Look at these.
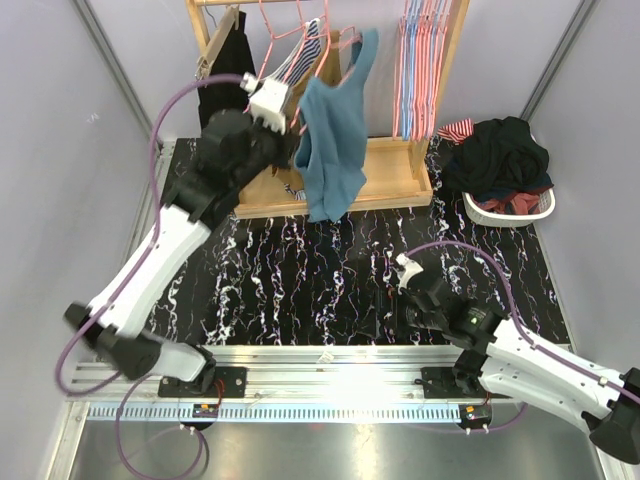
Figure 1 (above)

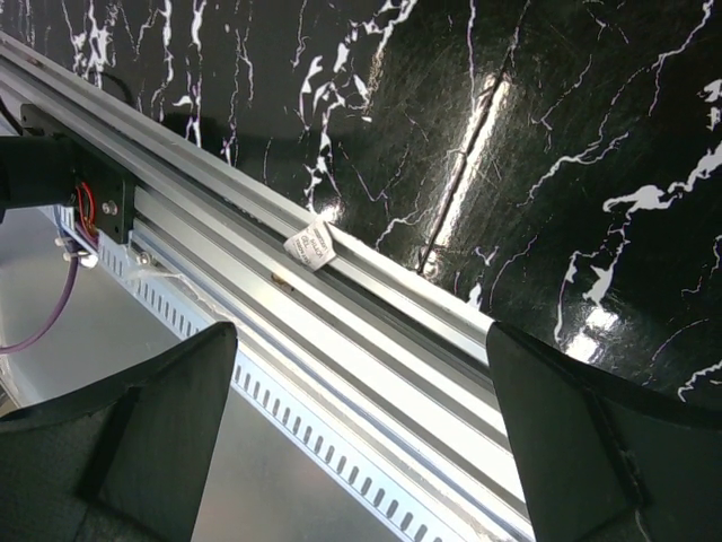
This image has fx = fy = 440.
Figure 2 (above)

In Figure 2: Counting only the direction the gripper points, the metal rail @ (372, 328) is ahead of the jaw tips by 6.4 cm.
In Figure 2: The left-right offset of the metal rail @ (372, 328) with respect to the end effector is 0.6 cm to the right.
